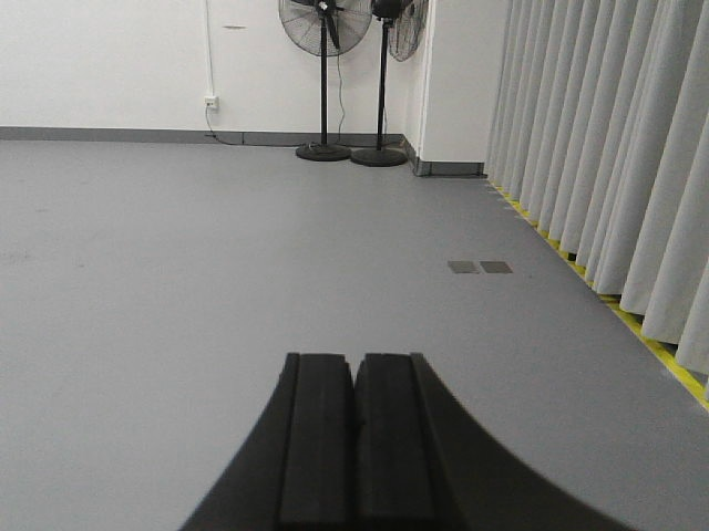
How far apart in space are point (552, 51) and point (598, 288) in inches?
45.33

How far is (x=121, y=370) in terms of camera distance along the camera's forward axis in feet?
5.262

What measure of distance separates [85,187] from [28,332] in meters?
1.547

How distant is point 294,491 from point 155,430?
56.75 inches

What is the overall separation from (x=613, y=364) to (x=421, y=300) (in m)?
0.660

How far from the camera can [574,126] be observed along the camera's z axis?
2175 mm

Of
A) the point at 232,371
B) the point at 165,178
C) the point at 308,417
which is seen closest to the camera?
the point at 308,417

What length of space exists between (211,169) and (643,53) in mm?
2511

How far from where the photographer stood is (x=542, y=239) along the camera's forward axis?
8.521 feet

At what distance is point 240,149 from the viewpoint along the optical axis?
3977 millimetres

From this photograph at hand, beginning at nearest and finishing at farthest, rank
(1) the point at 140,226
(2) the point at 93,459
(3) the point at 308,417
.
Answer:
(3) the point at 308,417 < (2) the point at 93,459 < (1) the point at 140,226

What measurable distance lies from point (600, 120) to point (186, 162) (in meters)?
2.579

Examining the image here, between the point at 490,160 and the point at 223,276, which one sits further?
the point at 490,160

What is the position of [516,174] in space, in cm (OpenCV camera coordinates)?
(85.8, -39.3, 290.2)

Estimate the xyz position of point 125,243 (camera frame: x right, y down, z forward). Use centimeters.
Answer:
(-99.8, -2.1, 241.5)

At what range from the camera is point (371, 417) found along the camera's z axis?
10.9 cm

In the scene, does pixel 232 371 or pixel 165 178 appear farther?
pixel 165 178

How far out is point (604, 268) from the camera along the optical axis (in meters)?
1.973

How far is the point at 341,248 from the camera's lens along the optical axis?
96.33 inches

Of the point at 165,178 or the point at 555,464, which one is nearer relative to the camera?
the point at 555,464

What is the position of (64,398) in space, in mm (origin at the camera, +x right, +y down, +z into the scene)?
(-775, 404, 1486)

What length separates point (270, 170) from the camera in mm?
3508

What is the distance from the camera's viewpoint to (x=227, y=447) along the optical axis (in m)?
1.339
